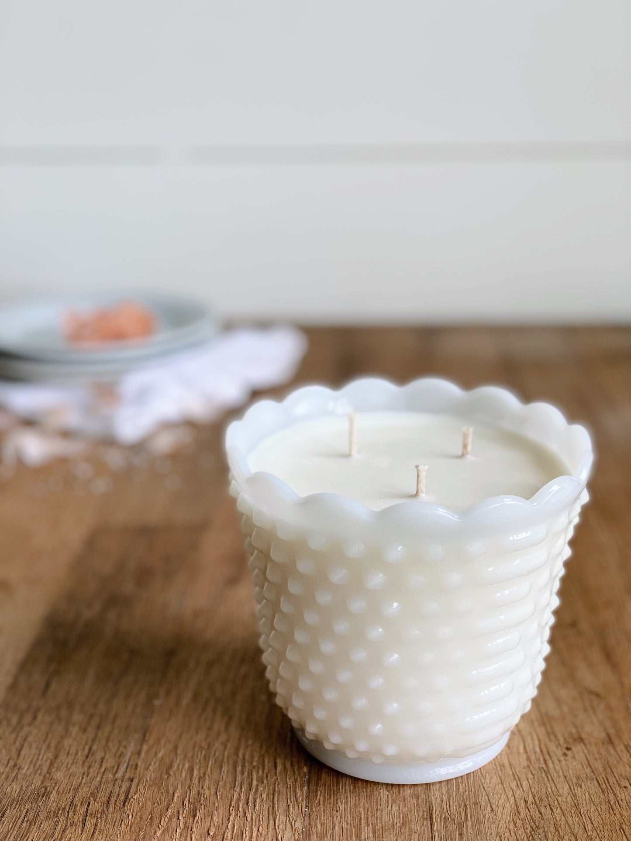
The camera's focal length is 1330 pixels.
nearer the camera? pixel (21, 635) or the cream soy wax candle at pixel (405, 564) the cream soy wax candle at pixel (405, 564)
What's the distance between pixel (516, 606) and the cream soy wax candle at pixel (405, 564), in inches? approximately 1.6 in
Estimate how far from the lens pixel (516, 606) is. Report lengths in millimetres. approximately 396 mm
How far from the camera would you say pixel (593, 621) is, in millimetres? approximately 509 mm
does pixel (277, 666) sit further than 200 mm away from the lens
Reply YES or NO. YES
